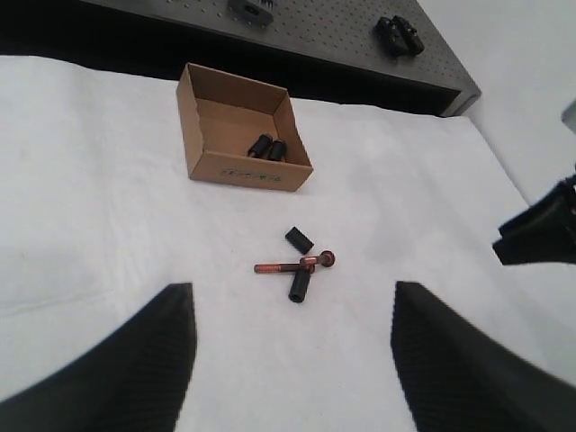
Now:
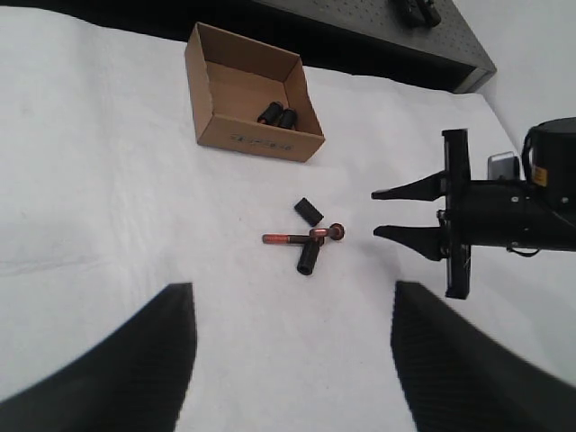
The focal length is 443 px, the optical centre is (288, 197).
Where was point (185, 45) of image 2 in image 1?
[177, 84]
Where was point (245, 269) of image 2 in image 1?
[237, 300]
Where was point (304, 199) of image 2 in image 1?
[295, 228]
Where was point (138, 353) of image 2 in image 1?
on the gripper
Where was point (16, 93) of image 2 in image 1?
[15, 138]
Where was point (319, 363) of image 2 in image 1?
[313, 390]
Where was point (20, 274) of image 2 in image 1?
[18, 313]
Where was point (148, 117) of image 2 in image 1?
[142, 155]
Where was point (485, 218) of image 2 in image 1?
moved
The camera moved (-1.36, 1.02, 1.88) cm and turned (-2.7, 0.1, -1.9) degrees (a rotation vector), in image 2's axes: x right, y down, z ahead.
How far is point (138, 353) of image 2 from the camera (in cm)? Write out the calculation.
In image 1: it moves with the camera, so can't triangulate
Depth by eye ≈ 8.2 cm
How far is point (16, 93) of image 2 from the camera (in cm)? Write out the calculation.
In image 1: (15, 138)
Lens distortion: small
With the camera's turn undone = (15, 138) rotated by (2.7, -0.1, 1.9) degrees = (14, 107)
Disparity in y = 107 − 93 = 14 px
Pixels from centre = 107 − 197 = -90 px
Depth = (focal length × move down − pixels from centre × move ahead) / disparity = (443 × 1.02 − (-90) × 1.88) / 14 = (451.86 − (-169.2)) / 14 = 621.06 / 14 = 44.4 cm
